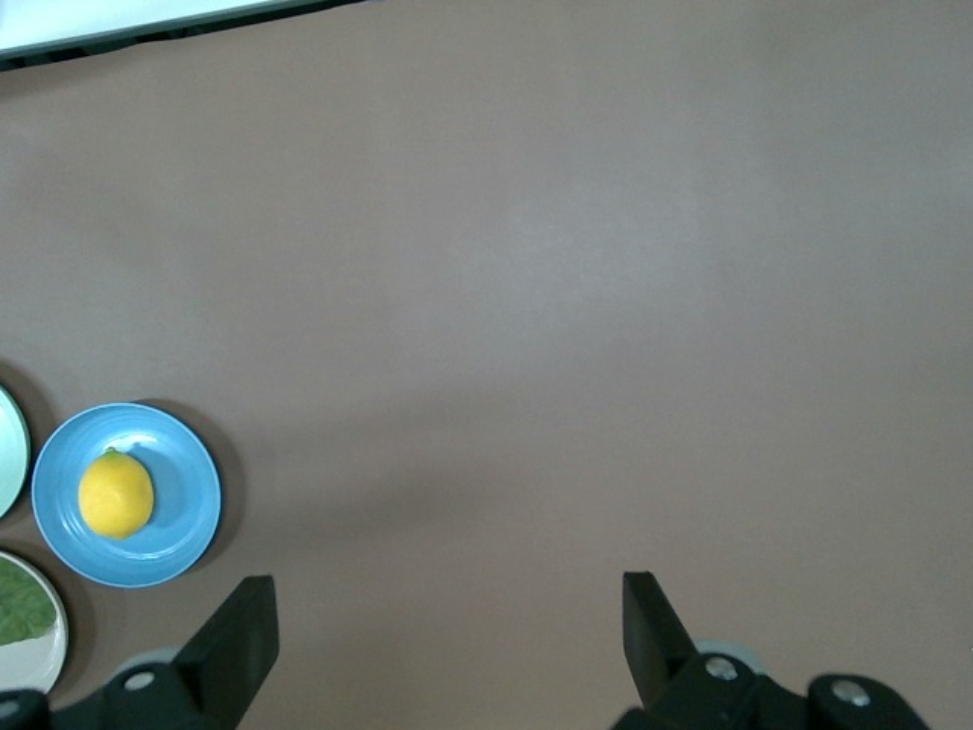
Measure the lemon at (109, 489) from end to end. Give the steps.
Real size ≈ 7.8 cm
Edge pixels: (88, 468), (144, 524)
Size in pixels = √((144 - 88)² + (524 - 468)²) = 79 px
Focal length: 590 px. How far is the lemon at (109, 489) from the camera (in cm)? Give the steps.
Distance from the camera = focal length · real size / size in pixels = 590 · 7.8 / 79 = 58.3 cm
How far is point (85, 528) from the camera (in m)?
0.622
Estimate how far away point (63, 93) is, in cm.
59.9
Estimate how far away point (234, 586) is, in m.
0.639
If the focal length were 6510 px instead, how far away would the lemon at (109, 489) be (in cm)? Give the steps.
Distance from the camera = focal length · real size / size in pixels = 6510 · 7.8 / 79 = 642.8 cm
